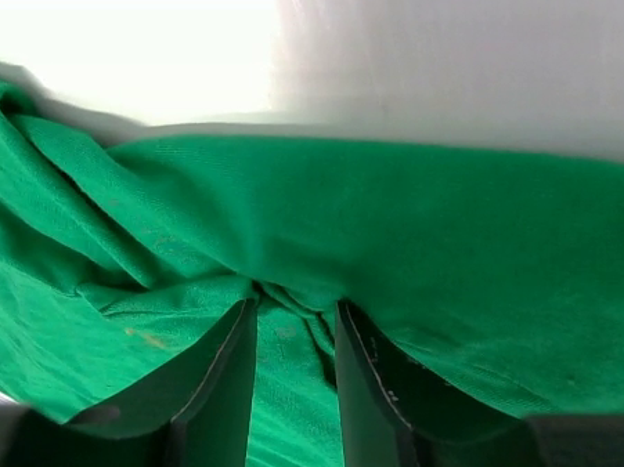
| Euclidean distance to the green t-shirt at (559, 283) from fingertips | 6.9 cm |
